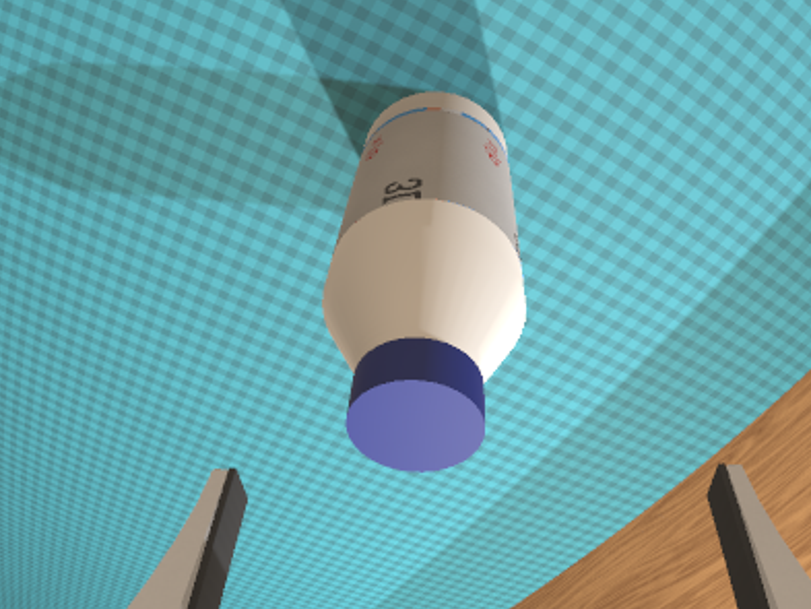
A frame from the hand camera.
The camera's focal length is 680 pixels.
how far left-right is the bottle relative to the hand
1.1 cm to the left

What's the approach-axis offset to the bottle from the fingertips?
5.5 cm

What forward advance puts the fingertips level with the point at column 42, row 449?
16.2 cm

Relative to the gripper, how far over to the left or right is the point at column 42, row 449?
26.3 cm to the left

